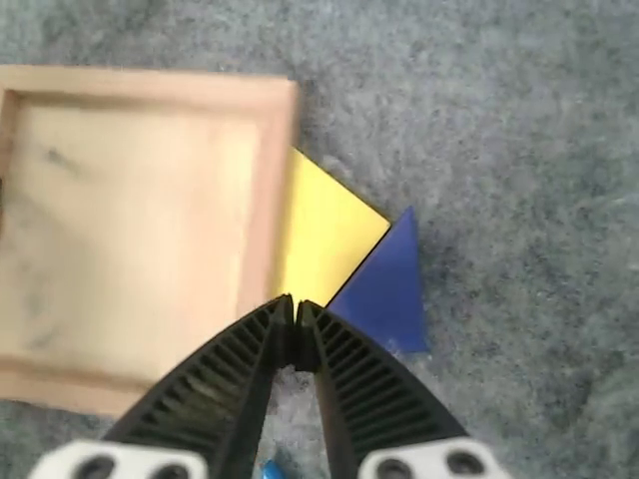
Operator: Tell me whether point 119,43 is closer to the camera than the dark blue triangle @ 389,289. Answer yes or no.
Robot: No.
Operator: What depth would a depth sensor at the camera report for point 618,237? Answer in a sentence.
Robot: The camera's distance to point 618,237 comes out to 15.1 centimeters.
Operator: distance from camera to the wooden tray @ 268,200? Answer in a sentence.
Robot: The distance from the camera to the wooden tray @ 268,200 is 16.2 centimeters.
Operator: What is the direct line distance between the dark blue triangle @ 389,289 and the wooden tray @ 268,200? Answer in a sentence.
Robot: Measured point to point, the dark blue triangle @ 389,289 and the wooden tray @ 268,200 are 5.4 centimeters apart.
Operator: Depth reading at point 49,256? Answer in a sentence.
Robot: From the look of it, point 49,256 is 17.0 centimeters from the camera.
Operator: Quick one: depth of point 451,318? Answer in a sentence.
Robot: Measured from the camera, point 451,318 is 15.5 centimeters away.
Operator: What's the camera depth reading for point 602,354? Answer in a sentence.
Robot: The camera is separated from point 602,354 by 14.9 centimeters.
